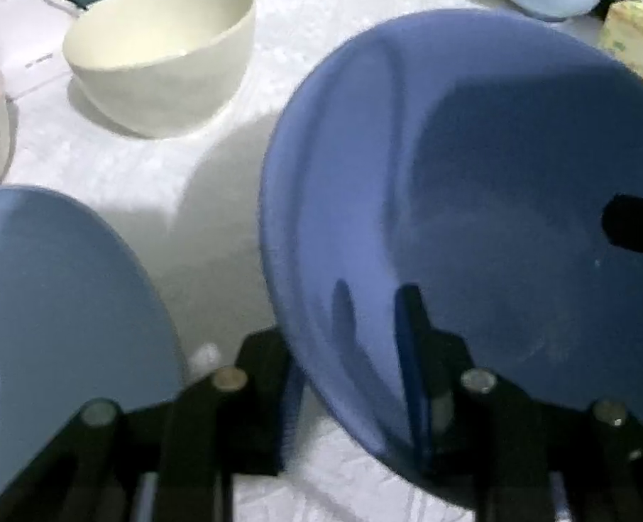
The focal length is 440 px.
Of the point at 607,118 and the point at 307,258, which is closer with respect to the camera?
the point at 307,258

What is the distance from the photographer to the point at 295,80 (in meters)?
0.27

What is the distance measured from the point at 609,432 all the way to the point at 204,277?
170 mm

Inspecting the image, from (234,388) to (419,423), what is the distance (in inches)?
1.43

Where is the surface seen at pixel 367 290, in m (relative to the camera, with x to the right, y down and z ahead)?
(0.016, 0.011, 0.155)

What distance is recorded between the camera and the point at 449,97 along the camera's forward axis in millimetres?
162

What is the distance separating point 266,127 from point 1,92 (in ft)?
0.55

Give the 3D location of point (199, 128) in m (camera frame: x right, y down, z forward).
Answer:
(-0.074, -0.077, 0.244)

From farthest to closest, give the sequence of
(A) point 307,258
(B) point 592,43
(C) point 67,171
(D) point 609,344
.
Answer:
(B) point 592,43 > (C) point 67,171 > (D) point 609,344 > (A) point 307,258

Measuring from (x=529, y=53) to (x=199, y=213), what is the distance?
0.563ft

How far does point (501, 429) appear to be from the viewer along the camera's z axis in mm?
68

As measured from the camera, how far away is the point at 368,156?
0.16 m

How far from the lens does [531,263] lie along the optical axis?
0.559ft

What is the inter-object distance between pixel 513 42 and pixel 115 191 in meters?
0.21

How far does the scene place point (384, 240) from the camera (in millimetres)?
169

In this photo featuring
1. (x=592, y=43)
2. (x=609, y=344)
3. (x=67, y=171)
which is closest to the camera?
(x=609, y=344)

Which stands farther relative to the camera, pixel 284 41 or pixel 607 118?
pixel 284 41

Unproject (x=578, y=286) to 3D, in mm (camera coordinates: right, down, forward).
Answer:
(108, 14, 162)

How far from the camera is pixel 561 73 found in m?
0.15

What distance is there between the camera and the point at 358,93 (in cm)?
14.1

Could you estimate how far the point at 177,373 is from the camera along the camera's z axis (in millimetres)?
134

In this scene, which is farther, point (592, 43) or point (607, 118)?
point (592, 43)

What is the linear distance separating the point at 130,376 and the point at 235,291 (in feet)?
0.20
